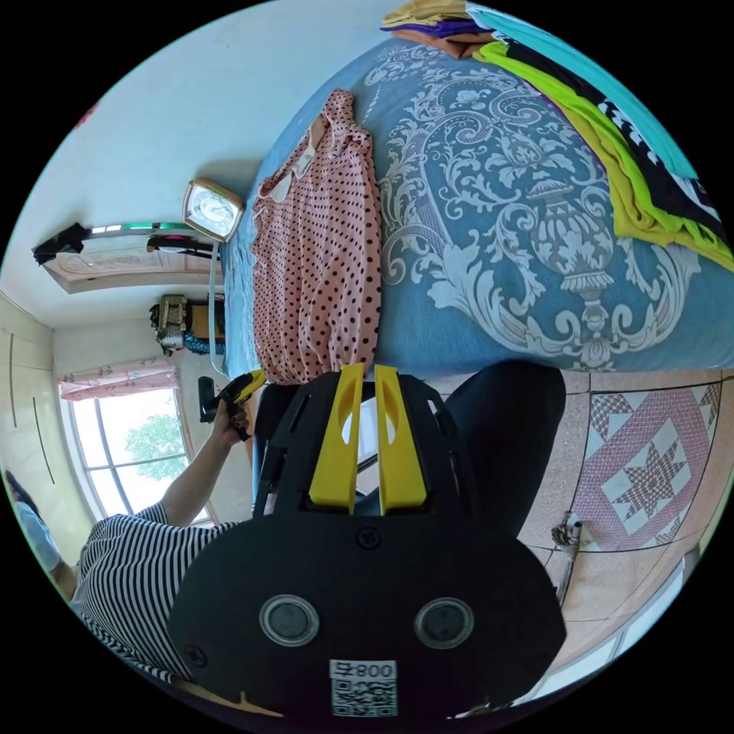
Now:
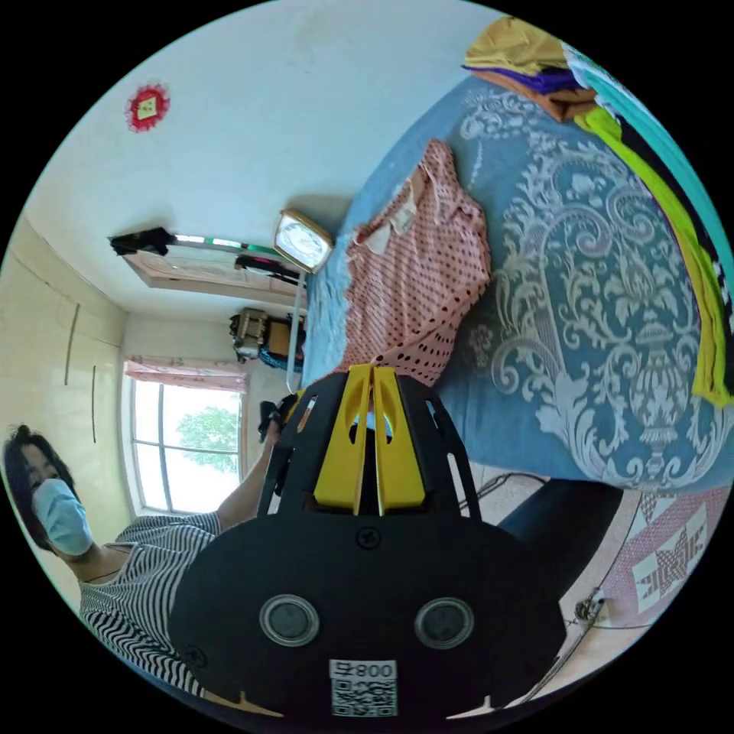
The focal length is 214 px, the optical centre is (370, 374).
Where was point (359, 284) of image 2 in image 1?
[264, 235]
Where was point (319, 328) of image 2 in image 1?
[234, 294]
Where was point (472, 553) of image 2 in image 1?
on the gripper
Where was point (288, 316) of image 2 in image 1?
[207, 295]
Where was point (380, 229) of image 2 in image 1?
[283, 179]
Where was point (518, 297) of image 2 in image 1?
[399, 194]
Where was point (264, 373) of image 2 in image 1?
[192, 362]
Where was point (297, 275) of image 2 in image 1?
[211, 247]
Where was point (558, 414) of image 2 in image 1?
[452, 285]
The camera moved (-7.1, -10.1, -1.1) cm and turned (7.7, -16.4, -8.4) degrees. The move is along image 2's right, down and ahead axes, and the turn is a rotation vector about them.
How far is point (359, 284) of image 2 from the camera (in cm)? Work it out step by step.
Same point in image 1: (264, 235)
Lens distortion: too large to triangulate
Depth by eye ~ 75.6 cm
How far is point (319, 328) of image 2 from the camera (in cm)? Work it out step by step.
Same point in image 1: (234, 294)
Lens distortion: too large to triangulate
Depth by eye ~ 127.3 cm
